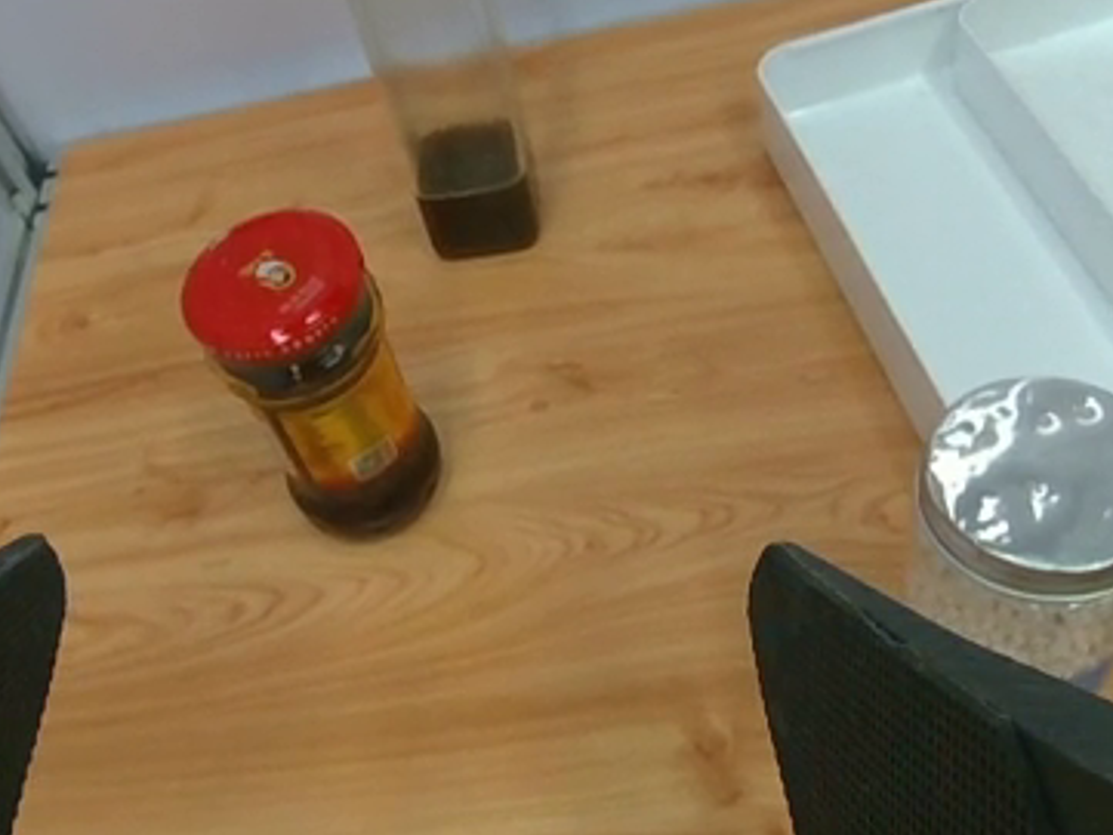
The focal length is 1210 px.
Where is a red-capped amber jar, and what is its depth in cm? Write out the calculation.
Pixel: (282, 303)
Endpoints: (259, 413), (385, 335)
Size in the image = sqrt((385 - 259)**2 + (413 - 335)**2) = 148 px
Real size ~ 5.3 cm
Distance from the camera = focal length * real size / size in the image = 1210 * 5.3 / 148 = 43.3 cm
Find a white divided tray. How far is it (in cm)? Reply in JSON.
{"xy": [1105, 167], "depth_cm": 51.7}
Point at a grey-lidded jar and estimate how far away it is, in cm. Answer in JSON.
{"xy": [1049, 491], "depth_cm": 28.5}
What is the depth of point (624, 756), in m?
0.425
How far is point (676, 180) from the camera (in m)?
0.586
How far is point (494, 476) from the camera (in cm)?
51.1
